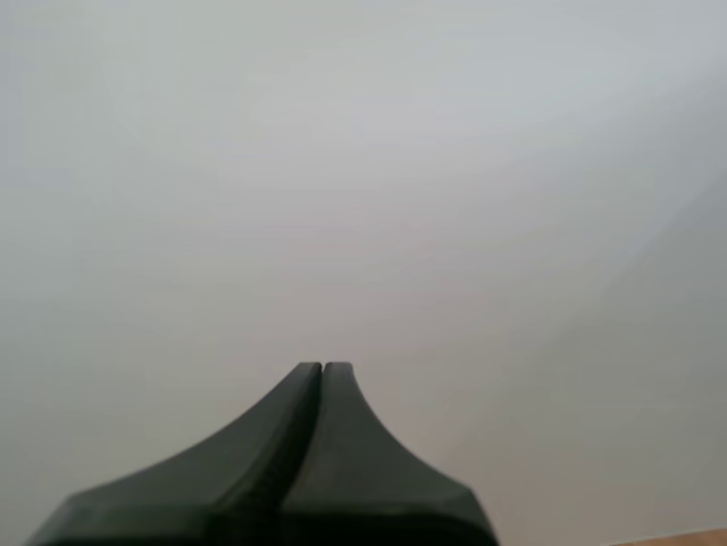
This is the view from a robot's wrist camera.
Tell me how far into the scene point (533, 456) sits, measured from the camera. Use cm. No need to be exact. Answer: roughly 56 cm
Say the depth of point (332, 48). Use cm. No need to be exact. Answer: roughly 50 cm
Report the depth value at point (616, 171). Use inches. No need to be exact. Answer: roughly 21 in
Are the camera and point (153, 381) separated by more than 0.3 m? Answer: yes
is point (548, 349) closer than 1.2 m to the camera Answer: yes
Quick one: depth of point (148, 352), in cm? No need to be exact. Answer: roughly 53 cm
